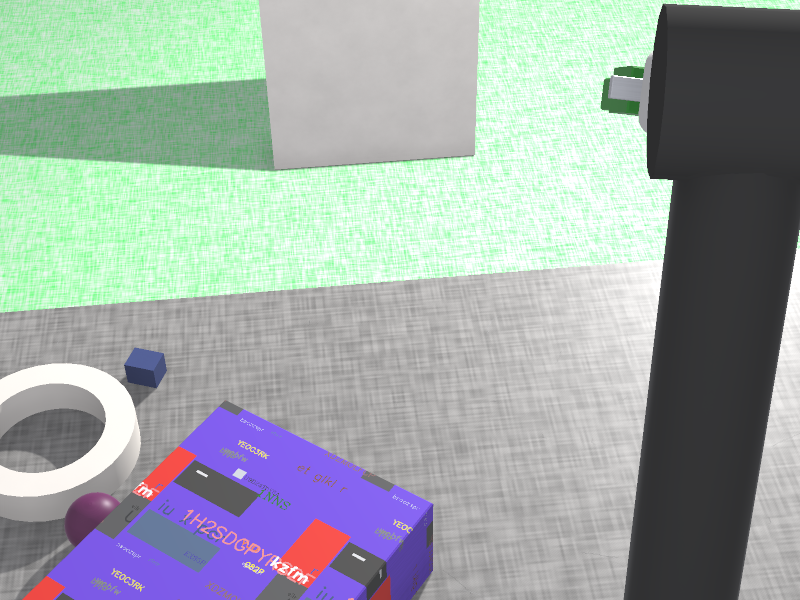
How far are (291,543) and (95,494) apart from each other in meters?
0.138

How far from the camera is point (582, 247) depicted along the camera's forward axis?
2.078 m

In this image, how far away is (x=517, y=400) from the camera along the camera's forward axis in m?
0.881

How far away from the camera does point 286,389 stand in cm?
89.1

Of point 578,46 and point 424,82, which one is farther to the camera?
point 578,46

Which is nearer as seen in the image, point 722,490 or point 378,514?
point 722,490

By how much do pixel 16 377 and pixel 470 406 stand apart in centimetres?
29.9

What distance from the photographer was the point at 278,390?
890 mm

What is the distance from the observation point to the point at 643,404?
877 mm

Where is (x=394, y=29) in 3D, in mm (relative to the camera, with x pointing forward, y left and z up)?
(2075, 9, 424)

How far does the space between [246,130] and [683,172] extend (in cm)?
196.9

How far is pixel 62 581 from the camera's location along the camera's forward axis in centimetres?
70.1

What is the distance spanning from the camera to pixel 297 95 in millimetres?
2138

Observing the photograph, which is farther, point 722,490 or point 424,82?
point 424,82

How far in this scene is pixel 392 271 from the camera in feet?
6.698

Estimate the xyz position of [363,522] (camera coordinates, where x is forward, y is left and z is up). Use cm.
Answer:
(72.7, 2.0, -12.2)

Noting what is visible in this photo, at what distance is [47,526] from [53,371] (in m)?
0.112
